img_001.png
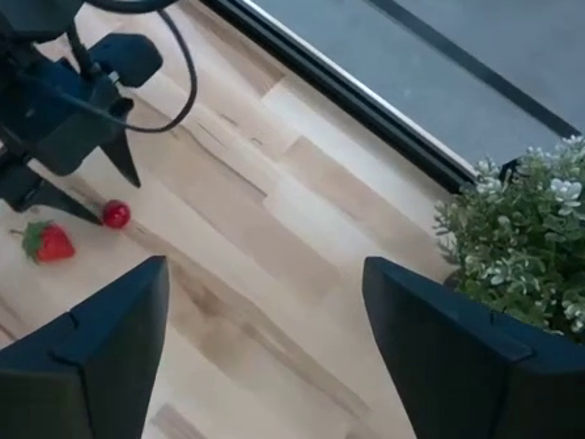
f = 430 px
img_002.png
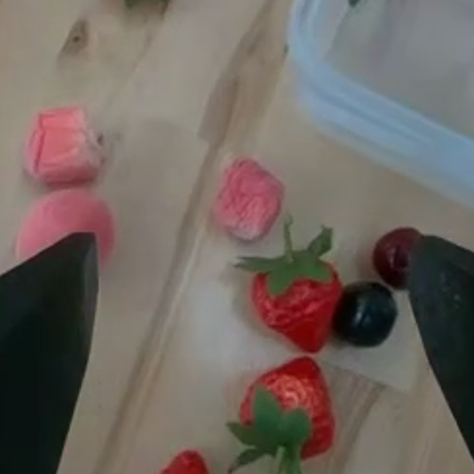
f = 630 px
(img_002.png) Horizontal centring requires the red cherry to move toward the left.
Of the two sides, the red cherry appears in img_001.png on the left.
